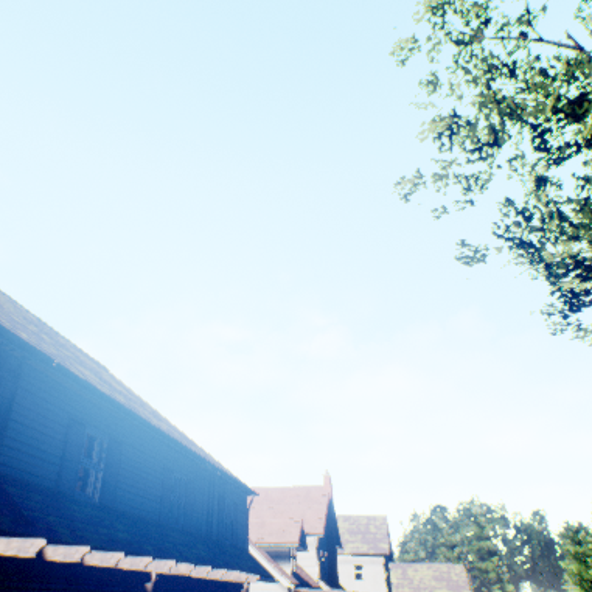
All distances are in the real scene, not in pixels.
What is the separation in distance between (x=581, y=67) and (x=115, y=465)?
651 inches

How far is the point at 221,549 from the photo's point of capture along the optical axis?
17.2 metres

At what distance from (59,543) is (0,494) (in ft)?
4.32

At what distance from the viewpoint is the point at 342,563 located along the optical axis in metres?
52.6

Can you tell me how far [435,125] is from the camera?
16157 mm

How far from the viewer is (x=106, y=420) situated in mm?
11926

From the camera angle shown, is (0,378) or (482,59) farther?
(482,59)

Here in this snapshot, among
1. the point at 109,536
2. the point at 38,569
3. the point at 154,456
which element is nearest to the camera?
the point at 38,569

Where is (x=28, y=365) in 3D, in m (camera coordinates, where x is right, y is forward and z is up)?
(-5.50, 9.41, -1.45)

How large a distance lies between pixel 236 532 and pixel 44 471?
1276 cm

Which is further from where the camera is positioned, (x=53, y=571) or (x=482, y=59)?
(x=482, y=59)

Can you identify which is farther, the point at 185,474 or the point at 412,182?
the point at 185,474

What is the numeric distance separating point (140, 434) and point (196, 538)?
15.5 ft

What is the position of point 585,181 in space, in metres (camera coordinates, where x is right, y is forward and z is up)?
(8.87, 17.53, 3.56)

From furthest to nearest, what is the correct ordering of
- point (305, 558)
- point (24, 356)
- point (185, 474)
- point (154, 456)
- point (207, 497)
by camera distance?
point (305, 558), point (207, 497), point (185, 474), point (154, 456), point (24, 356)

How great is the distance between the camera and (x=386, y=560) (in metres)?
56.7

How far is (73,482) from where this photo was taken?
33.6 ft

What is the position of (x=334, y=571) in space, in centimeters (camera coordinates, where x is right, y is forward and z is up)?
(281, 4003, -2211)

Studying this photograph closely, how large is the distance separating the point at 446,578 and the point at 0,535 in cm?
7591

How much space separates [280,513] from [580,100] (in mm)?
34992

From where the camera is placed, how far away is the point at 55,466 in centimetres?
976

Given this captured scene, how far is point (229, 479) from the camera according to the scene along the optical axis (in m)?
19.4

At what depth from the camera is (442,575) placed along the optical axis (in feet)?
231
